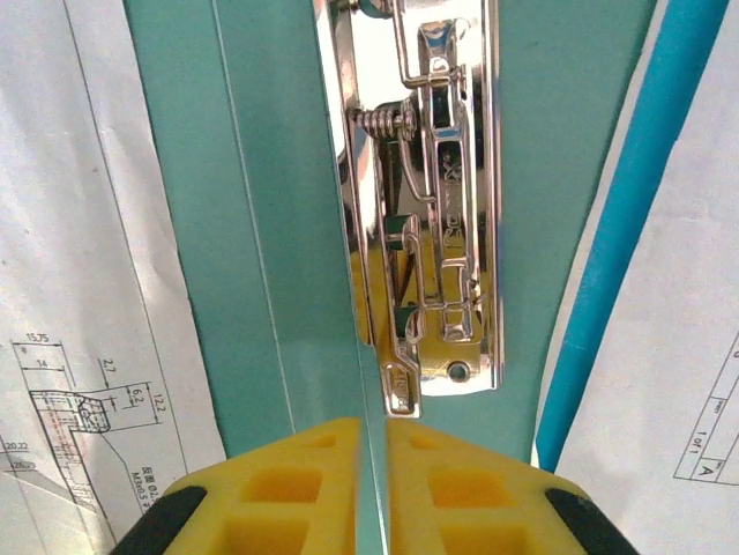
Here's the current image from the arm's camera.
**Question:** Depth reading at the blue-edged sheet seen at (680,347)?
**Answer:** 10.9 centimetres

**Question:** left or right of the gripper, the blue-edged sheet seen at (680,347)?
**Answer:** right

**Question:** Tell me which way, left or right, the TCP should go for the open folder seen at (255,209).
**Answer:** left

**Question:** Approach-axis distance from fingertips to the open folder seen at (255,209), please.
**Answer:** 3.0 centimetres

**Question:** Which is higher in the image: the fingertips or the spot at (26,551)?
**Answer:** the fingertips

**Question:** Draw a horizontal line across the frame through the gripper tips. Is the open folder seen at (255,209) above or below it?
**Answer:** above

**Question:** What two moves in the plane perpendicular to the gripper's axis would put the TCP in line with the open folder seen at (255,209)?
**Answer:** 2.7 centimetres left, 4.0 centimetres up

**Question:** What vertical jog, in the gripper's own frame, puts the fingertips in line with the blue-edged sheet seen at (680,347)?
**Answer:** 0.8 centimetres up

